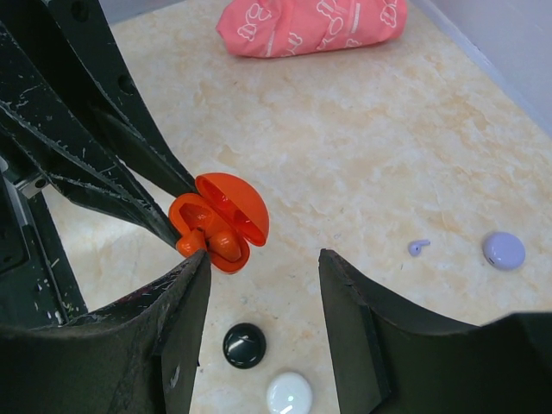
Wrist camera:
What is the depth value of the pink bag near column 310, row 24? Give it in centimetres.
Along the camera's viewing axis, the pink bag near column 310, row 24 is 51.4 cm out.
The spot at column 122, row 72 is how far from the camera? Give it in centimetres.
By my estimate, the spot at column 122, row 72 is 15.5 cm from the camera.
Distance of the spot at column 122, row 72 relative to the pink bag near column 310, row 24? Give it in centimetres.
The vector from the pink bag near column 310, row 24 to the spot at column 122, row 72 has a length of 43.8 cm.
